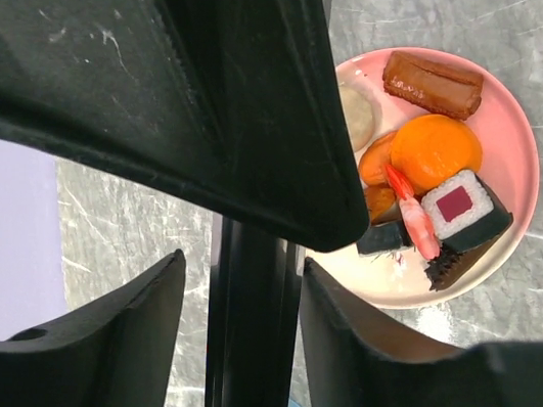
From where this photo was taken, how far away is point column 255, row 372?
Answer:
Approximately 9.6 centimeters.
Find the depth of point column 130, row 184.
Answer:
49.2 centimeters, roughly.
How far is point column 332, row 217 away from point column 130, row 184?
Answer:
Close to 45.0 centimeters.
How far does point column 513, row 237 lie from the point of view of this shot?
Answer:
It's roughly 28.7 centimeters from the lens.
